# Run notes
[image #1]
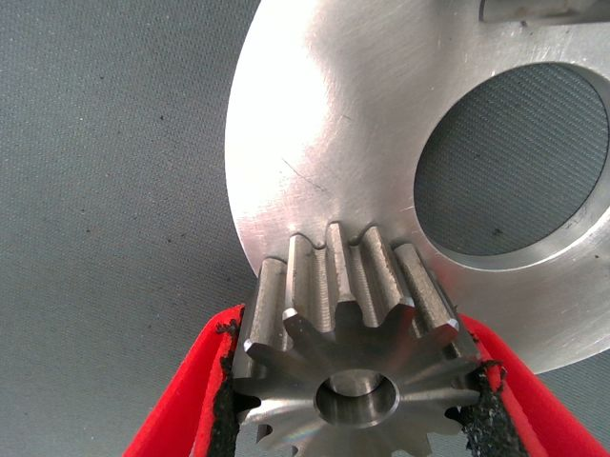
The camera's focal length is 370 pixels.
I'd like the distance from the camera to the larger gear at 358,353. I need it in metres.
Close to 0.068 meters.

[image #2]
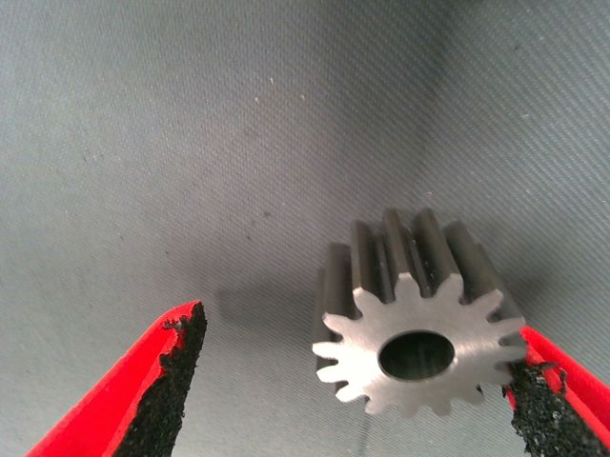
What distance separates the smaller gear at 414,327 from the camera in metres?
About 0.070 meters from the camera.

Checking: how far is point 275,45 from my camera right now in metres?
It's roughly 0.069 meters from the lens.

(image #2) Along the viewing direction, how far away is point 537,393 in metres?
Depth: 0.073 meters.

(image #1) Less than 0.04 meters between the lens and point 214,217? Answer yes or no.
No.

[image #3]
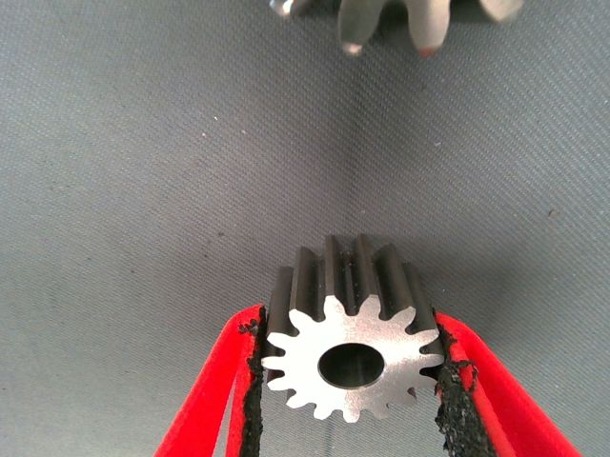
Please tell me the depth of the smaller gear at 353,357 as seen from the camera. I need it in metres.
Somewhere near 0.091 meters.

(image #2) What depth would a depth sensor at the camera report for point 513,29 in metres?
0.066 meters or so.

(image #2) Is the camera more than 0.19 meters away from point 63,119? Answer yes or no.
No.

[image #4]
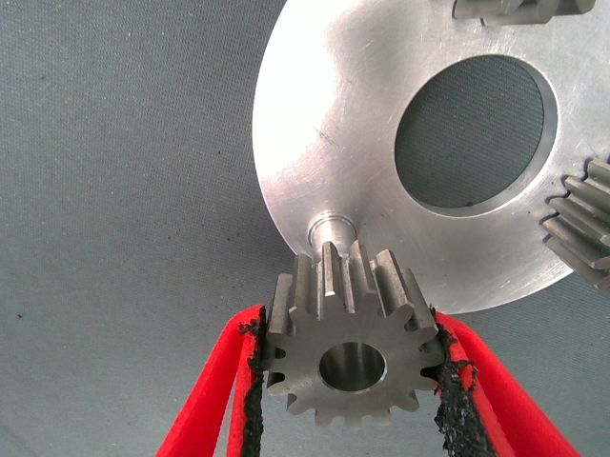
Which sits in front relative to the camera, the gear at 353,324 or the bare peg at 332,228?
The gear.

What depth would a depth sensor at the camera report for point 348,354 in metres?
0.092 meters.

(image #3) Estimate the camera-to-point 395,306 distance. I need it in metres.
The depth is 0.078 meters.

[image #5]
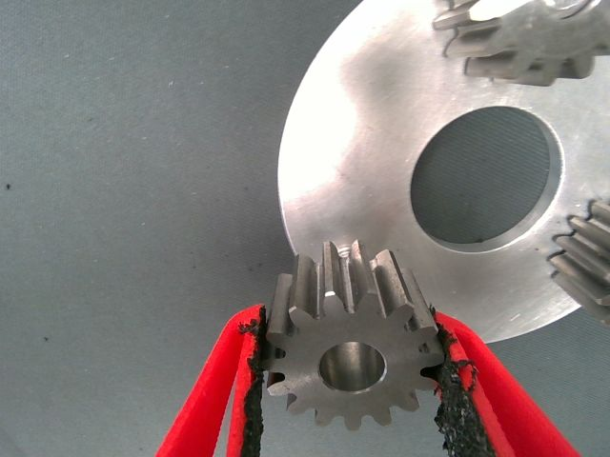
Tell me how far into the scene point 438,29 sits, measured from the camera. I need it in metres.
It's 0.106 meters away.

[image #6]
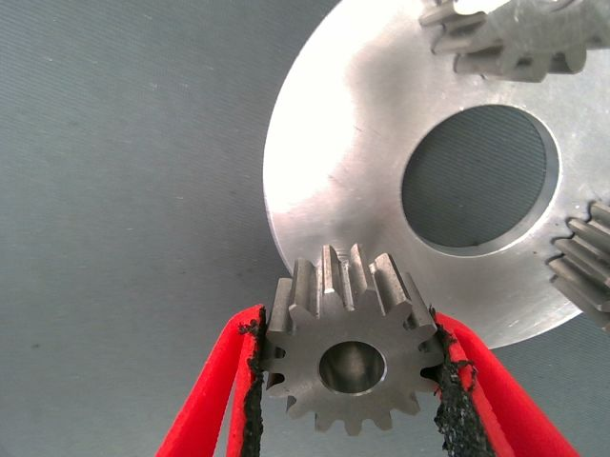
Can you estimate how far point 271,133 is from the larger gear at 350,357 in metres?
Close to 0.070 meters.

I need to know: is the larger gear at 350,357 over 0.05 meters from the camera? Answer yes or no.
Yes.

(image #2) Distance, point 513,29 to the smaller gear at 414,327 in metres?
It's about 0.057 meters.

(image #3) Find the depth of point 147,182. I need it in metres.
Point 147,182 sits about 0.091 meters away.

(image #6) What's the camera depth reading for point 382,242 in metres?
0.129 meters, roughly.

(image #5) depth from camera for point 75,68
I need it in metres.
About 0.115 meters.

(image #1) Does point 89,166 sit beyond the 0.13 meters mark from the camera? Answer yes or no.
No.

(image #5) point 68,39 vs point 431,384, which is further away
Point 68,39 is the farther one.

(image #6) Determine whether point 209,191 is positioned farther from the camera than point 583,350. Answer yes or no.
No.

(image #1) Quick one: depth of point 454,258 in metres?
Around 0.101 meters.

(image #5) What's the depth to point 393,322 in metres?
About 0.079 meters.

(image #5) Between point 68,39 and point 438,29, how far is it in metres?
Estimated: 0.110 meters.

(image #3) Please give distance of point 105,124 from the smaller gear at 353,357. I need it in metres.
About 0.080 meters, straight-line.

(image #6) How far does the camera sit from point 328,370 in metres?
0.090 meters or so.

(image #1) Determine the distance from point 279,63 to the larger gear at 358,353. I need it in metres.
About 0.059 meters.

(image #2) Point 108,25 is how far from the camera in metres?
Its depth is about 0.069 meters.

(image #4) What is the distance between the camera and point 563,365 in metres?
I'd say 0.176 meters.

